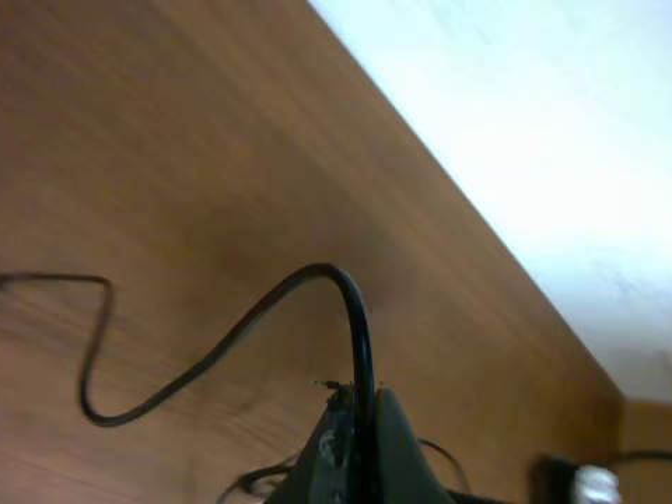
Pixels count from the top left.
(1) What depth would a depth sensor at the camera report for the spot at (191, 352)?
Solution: ~382 mm
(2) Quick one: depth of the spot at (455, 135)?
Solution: ~576 mm
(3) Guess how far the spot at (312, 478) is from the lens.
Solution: ~61 mm
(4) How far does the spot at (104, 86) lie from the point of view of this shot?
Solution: ~363 mm
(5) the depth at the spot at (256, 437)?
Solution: ~409 mm
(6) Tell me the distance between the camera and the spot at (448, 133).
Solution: ~578 mm
